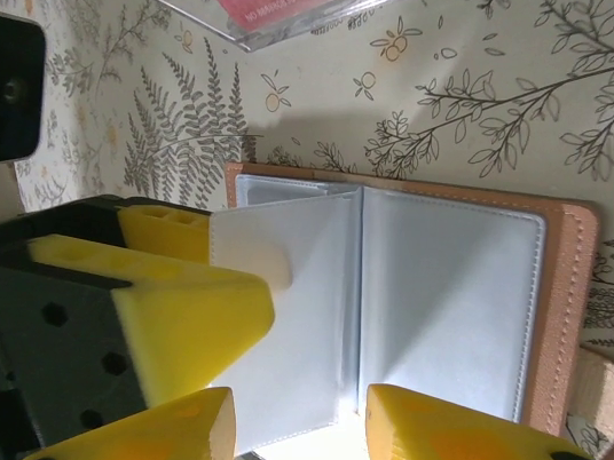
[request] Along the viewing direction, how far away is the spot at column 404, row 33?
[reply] 5.7 inches
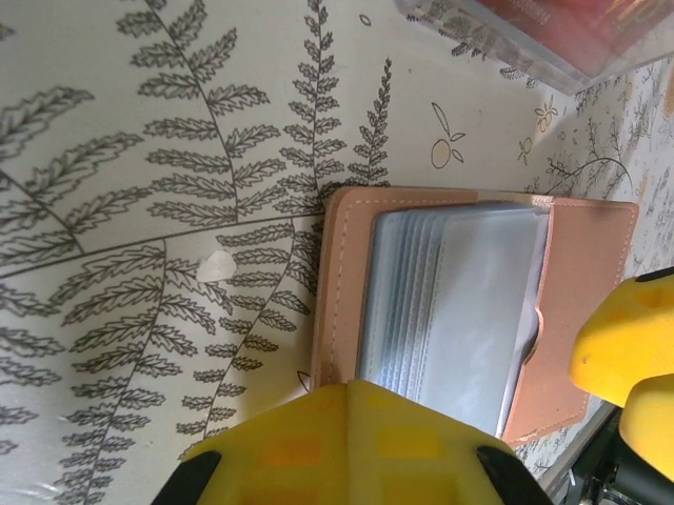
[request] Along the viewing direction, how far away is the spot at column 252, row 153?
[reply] 2.9 inches
